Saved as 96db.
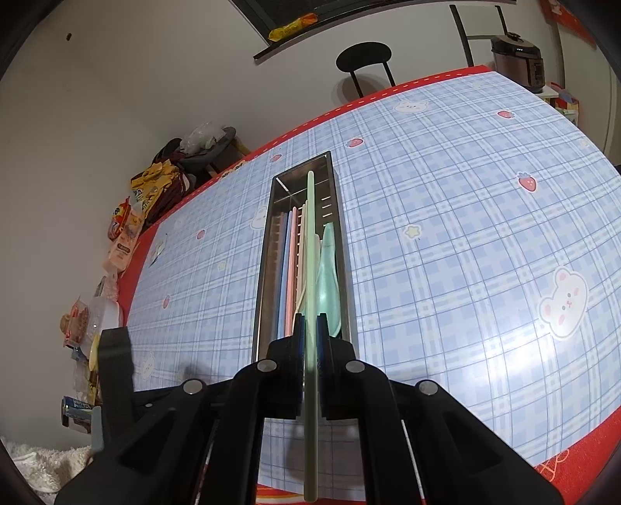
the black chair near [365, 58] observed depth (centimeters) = 71
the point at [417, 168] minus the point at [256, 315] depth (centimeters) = 4
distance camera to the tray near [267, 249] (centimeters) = 27
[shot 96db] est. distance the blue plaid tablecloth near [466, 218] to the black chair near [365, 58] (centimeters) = 94
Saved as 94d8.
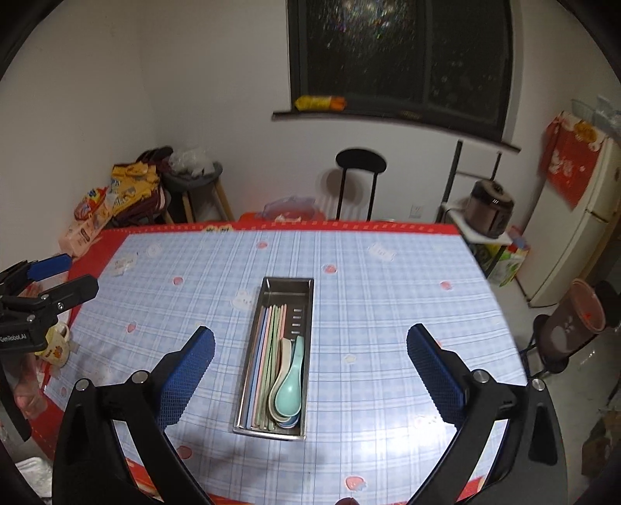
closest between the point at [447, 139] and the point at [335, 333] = point at [335, 333]
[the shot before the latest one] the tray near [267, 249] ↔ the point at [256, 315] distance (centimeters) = 8
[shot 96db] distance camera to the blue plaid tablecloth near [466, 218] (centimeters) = 20
